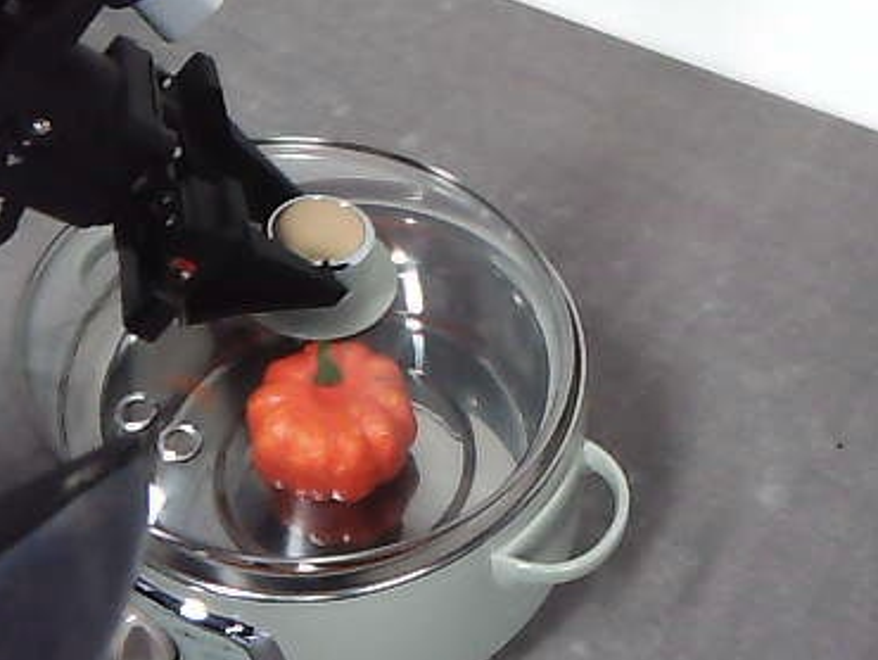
- For the fingers to point straight at the pot at (463, 620), how much horizontal and vertical travel is needed?
- 26mm to the left, then 239mm down.
- Quick one: is the orange pumpkin at (331, 416) leftward of the tool tip? Yes or no?
- Yes.
- Euclidean distance, fingertips → the lid at (473, 297)?
- 429mm.
